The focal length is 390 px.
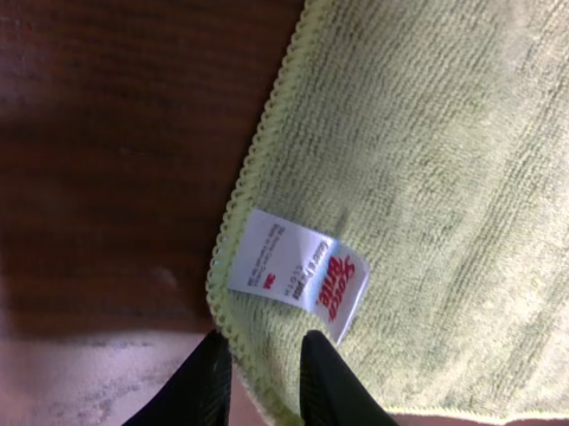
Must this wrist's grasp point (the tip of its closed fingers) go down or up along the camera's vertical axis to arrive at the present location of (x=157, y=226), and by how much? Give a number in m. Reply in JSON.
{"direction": "up", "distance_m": 0.031}

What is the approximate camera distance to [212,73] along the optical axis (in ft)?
0.266

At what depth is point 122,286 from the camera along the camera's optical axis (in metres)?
0.089

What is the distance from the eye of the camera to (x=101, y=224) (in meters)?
0.082

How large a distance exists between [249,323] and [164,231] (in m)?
0.035

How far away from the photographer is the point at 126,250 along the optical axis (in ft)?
0.282

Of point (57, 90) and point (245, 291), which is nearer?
point (57, 90)

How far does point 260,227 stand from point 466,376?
11.1cm

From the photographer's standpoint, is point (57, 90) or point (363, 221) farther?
point (363, 221)

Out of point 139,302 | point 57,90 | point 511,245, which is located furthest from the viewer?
point 511,245

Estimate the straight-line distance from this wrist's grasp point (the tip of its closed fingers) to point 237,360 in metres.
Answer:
0.009

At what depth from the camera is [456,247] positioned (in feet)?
0.416

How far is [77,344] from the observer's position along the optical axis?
0.089m

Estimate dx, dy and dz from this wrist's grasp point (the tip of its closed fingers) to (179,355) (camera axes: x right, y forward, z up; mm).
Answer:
(-22, 6, -4)

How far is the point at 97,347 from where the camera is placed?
0.298 ft

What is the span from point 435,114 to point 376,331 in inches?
2.69

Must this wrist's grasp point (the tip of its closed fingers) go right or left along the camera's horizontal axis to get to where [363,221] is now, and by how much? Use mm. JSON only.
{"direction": "right", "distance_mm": 28}

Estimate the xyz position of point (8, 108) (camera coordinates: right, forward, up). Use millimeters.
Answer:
(-51, 68, 20)

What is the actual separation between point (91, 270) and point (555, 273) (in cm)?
16.6

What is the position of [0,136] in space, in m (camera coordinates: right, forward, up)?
(-0.054, 0.069, 0.014)

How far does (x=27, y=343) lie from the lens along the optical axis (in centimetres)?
8.4

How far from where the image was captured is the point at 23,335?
0.083 meters

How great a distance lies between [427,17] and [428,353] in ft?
0.350

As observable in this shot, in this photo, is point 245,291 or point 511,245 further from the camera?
point 511,245

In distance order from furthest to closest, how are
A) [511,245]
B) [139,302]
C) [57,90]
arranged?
[511,245] > [139,302] > [57,90]

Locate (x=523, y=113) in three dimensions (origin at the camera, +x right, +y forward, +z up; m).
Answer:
(0.073, 0.121, 0.031)
